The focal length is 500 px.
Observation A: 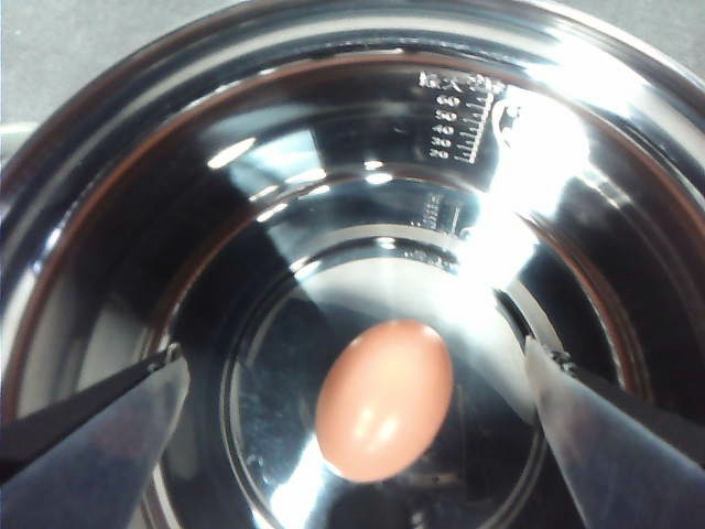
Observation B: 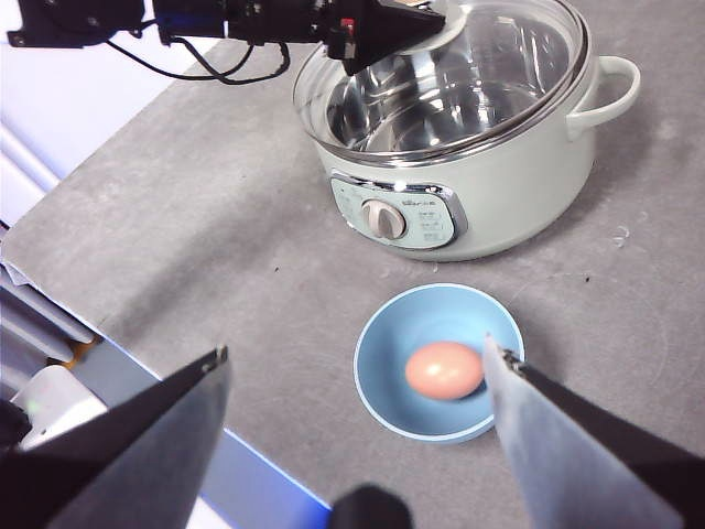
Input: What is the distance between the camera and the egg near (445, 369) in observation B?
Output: That's 13.9 inches.
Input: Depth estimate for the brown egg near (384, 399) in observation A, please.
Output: It's roughly 6.4 inches from the lens.
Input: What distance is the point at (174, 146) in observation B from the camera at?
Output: 29.6 inches from the camera.
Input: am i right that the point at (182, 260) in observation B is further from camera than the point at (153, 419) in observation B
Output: Yes
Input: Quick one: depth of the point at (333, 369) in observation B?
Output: Close to 17.1 inches.
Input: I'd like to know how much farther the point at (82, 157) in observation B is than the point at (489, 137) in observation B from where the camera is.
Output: Looks like 43.3 inches.
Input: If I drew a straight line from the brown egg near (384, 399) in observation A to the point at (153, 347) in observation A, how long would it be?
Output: It's about 3.7 inches.
